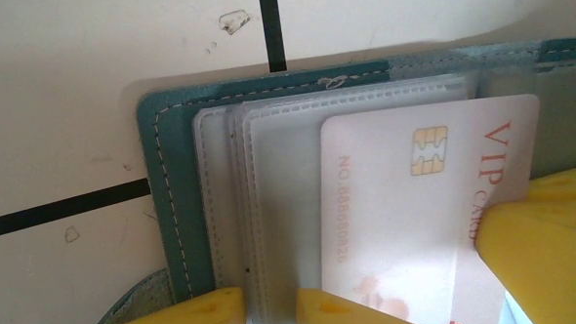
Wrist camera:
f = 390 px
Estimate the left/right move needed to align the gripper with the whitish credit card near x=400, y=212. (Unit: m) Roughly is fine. 0.03 meters to the right
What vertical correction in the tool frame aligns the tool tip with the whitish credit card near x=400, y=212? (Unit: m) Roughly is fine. 0.02 meters up
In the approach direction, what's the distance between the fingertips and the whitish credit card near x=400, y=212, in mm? 9 millimeters
